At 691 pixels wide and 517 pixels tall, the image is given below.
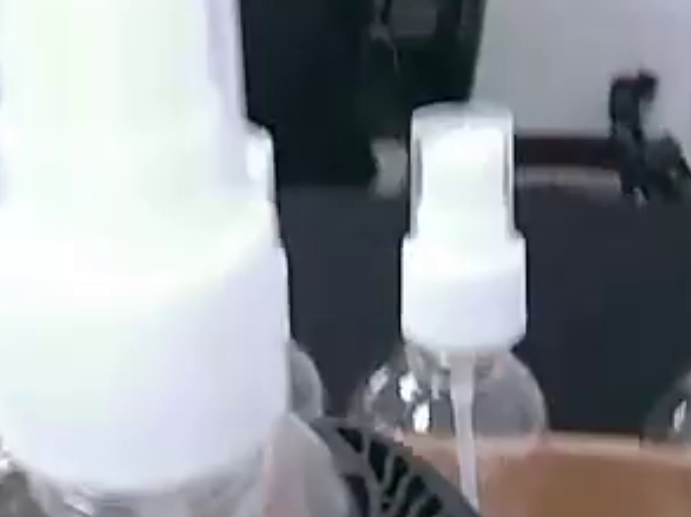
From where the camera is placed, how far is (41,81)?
0.08 m

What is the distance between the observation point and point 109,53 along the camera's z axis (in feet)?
0.24

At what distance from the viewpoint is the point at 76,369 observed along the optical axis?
8.3 cm

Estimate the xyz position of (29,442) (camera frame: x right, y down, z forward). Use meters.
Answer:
(-0.027, 0.016, 0.089)

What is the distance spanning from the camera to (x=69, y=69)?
0.07 metres

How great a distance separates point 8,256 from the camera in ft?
0.27

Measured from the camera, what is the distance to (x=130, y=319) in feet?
0.27

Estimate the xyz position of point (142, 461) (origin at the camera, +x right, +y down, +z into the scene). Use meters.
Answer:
(-0.017, 0.017, 0.087)

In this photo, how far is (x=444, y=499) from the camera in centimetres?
11.2

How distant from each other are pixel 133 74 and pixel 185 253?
15mm

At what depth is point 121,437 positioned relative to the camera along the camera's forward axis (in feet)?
0.28

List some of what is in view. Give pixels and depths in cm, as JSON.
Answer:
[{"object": "held bottle", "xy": [135, 416], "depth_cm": 8.5}]

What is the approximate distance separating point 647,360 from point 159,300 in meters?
0.31

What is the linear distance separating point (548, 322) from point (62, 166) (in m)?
0.33

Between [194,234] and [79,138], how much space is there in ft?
0.04
